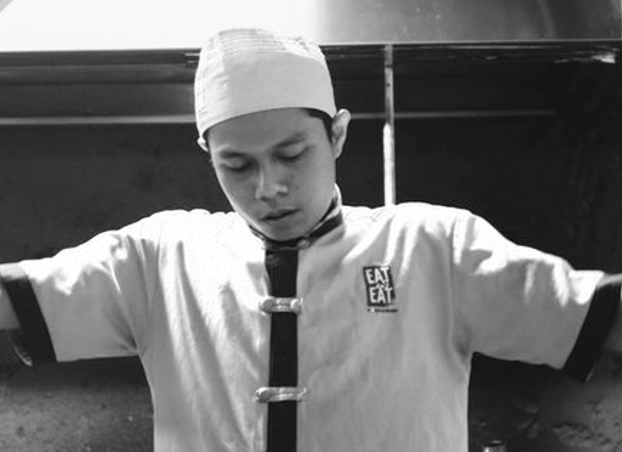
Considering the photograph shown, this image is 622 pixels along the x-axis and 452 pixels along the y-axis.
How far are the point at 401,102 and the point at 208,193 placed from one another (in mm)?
517

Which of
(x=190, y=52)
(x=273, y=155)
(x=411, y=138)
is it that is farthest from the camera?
(x=411, y=138)

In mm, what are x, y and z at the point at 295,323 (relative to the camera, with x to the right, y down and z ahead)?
(-24, 150, 2274)

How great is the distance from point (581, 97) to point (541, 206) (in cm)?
28

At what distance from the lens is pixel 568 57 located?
308 cm

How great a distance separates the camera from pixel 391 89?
10.6ft

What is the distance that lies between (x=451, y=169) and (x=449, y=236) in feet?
4.22

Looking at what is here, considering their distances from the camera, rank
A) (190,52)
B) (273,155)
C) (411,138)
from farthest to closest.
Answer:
(411,138) → (190,52) → (273,155)

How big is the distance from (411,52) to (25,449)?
1.33 m

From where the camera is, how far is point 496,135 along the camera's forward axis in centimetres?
363

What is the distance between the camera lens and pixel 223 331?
229cm

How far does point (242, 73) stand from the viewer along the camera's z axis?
2.25m

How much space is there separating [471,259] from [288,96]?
0.38 m

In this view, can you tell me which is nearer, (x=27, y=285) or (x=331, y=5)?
(x=27, y=285)

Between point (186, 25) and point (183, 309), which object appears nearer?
point (183, 309)

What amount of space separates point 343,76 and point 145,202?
2.14ft

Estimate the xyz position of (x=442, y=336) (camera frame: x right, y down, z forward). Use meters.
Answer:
(0.20, 0.17, 2.32)

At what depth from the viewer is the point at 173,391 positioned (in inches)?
91.1

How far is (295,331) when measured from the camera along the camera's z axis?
2268 millimetres

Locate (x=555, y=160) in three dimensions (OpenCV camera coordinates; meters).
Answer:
(0.59, -0.16, 3.61)

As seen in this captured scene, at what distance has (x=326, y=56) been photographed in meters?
3.06

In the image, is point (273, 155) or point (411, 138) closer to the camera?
point (273, 155)

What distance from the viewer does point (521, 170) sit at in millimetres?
3612
